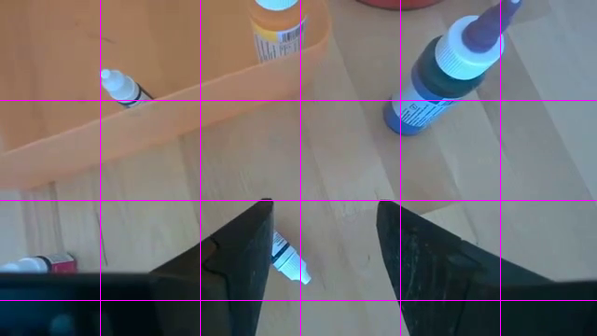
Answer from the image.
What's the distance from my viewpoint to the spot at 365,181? 8.8 inches
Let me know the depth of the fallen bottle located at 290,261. 7.7 inches
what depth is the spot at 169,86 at 9.3 inches
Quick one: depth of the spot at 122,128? 7.1 inches
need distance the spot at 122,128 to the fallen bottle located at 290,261 5.2 inches
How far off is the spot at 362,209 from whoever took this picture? 8.6 inches
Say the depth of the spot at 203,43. 9.6 inches
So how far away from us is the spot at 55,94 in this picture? 9.2 inches
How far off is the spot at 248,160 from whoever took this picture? 8.8 inches
